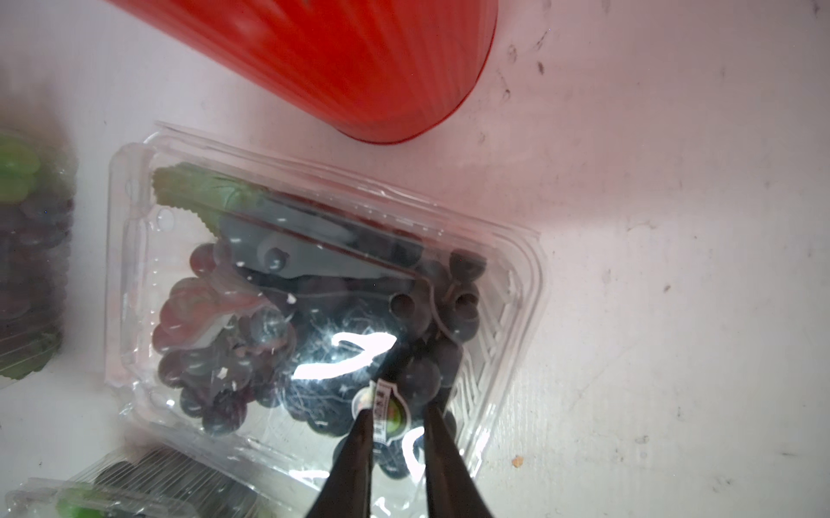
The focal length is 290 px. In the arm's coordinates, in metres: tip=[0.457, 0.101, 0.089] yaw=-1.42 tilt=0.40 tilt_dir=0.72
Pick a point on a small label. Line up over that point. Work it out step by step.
Small label: at (382, 410)
Where the gripper would land: (410, 401)
Gap right in the image ~ -0.010 m
Gap up in the image ~ -0.004 m
Image right, in the arm's axes = (cos(yaw), sin(yaw)) = (cos(-1.42), sin(-1.42)) = (0.150, -0.989)
Image up, in the arm's axes = (-sin(yaw), cos(yaw)) = (0.989, 0.150)
Move = gap right * image right + gap up * image up = -0.010 * (0.150, -0.989) + (-0.004) * (0.989, 0.150) = (-0.005, 0.009) m
Goal = tip + move = (0.457, 0.101) + (-0.005, 0.009) = (0.452, 0.110) m
Distance to move = sqrt((-0.005)**2 + 0.009**2) = 0.010 m
Lined up before the move (within 0.02 m)? 0.010 < 0.02, so yes
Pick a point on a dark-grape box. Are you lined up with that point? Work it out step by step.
Dark-grape box: at (269, 291)
Where the gripper would land: (410, 401)
Gap right in the image ~ -0.058 m
Gap up in the image ~ 0.035 m
Image right, in the arm's axes = (cos(yaw), sin(yaw)) = (cos(-1.42), sin(-1.42)) = (0.150, -0.989)
Image up, in the arm's axes = (-sin(yaw), cos(yaw)) = (0.989, 0.150)
Move = gap right * image right + gap up * image up = -0.058 * (0.150, -0.989) + 0.035 * (0.989, 0.150) = (0.026, 0.063) m
Goal = tip + move = (0.457, 0.101) + (0.026, 0.063) = (0.483, 0.164) m
Distance to move = sqrt(0.026**2 + 0.063**2) = 0.068 m
Lined up (within 0.02 m)? 0.068 >= 0.02, so no
